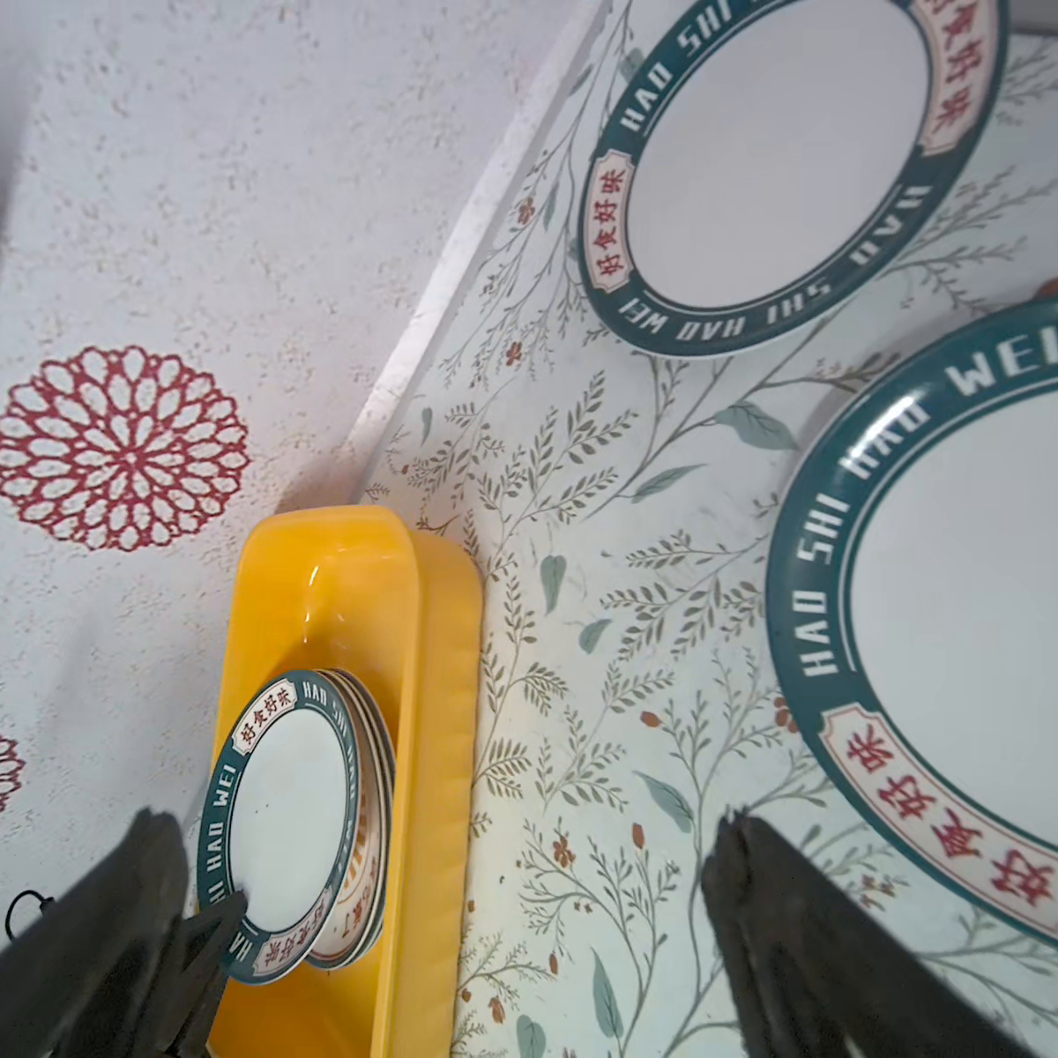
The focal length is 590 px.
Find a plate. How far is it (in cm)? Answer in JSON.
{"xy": [766, 178], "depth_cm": 27.7}
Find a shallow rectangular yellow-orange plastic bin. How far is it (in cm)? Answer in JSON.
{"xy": [354, 592], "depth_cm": 47.2}
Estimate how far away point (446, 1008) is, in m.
0.327
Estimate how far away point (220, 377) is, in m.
0.444
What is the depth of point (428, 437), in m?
0.444
